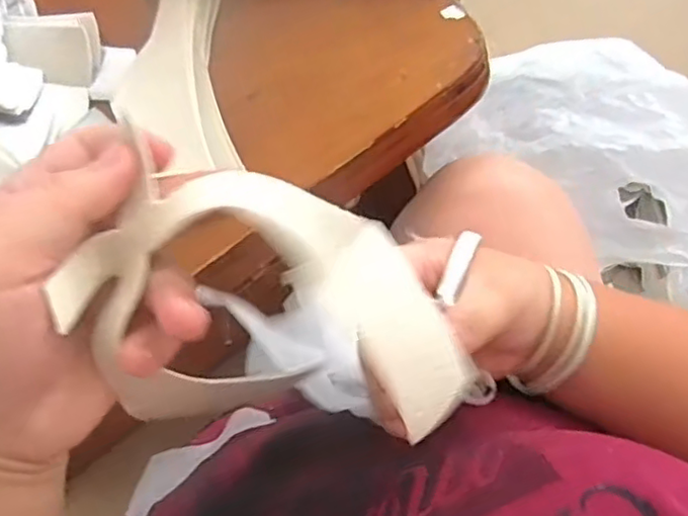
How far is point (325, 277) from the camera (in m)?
0.218
